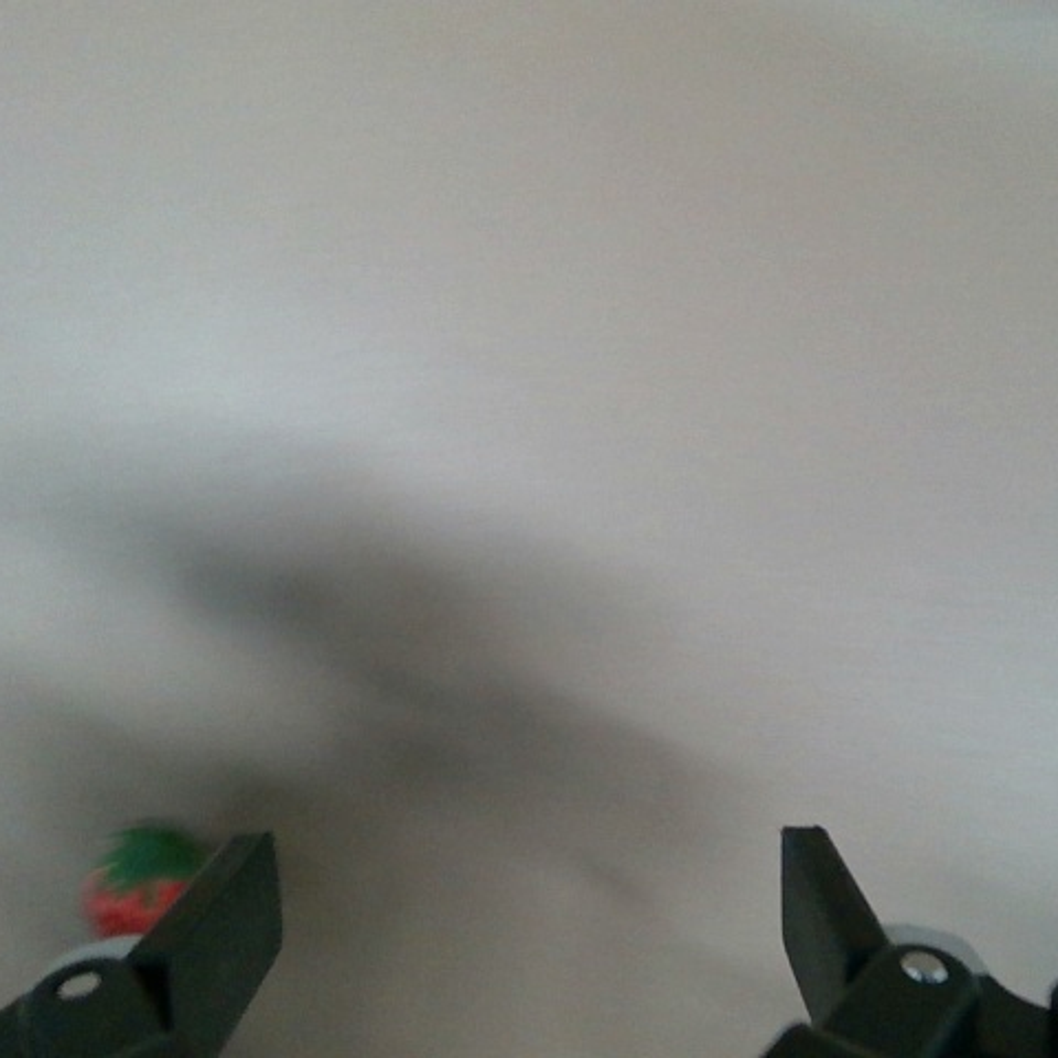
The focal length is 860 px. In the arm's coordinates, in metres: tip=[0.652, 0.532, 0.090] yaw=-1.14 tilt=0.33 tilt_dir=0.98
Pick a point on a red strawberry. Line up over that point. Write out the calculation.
Red strawberry: pixel (153, 860)
Spot straight below the gripper: (597, 786)
Error right in the picture ≈ -0.131 m
Error up in the picture ≈ -0.021 m
Picture right, in the arm's axes = (cos(yaw), sin(yaw)) = (cos(-1.14), sin(-1.14)) = (0.418, -0.909)
Picture up, in the arm's axes = (-sin(yaw), cos(yaw)) = (0.909, 0.418)
Move = error right × picture right + error up × picture up = -0.131 × (0.418, -0.909) + (-0.021) × (0.909, 0.418) = (-0.074, 0.110) m
Goal = tip + move = (0.652, 0.532) + (-0.074, 0.110) = (0.578, 0.642) m
Distance to move = √((-0.074)² + 0.110²) = 0.133 m
Lined up before moving (within 0.02 m)? 0.133 ≥ 0.02, so no
